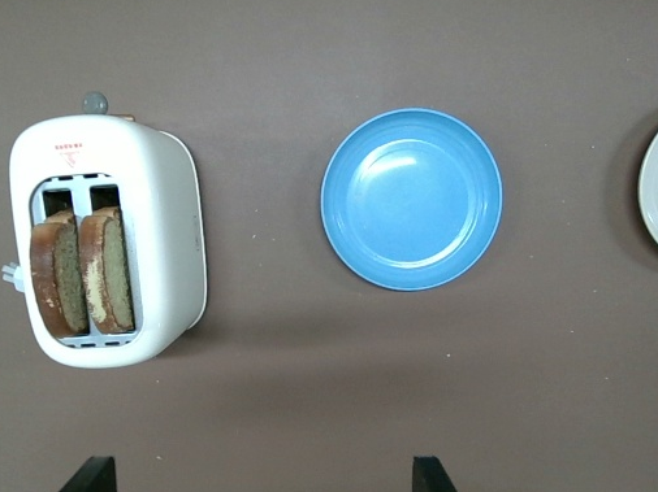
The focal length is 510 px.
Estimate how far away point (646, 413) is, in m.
0.600
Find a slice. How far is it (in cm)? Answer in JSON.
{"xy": [102, 244], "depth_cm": 38.8}
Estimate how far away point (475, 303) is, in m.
0.587
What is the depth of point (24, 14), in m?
0.554
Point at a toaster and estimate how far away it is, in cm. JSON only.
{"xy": [83, 166], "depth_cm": 41.4}
